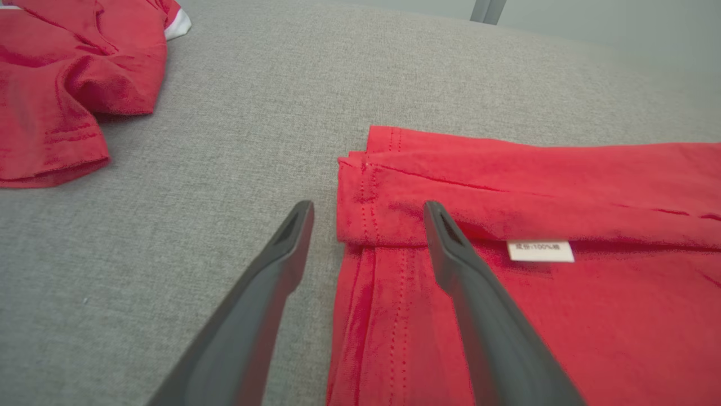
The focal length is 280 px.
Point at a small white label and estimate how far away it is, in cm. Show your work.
Position in the image: (539, 251)
Endpoints: (508, 251), (572, 251)
Size in the image = 572 - 508 = 64 px
Real size ~ 2.8 cm
Depth = focal length * real size / size in the image = 280 * 2.8 / 64 = 12.2 cm
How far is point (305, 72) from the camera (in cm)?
21.4
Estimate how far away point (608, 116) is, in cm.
21.1
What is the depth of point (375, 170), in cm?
12.1
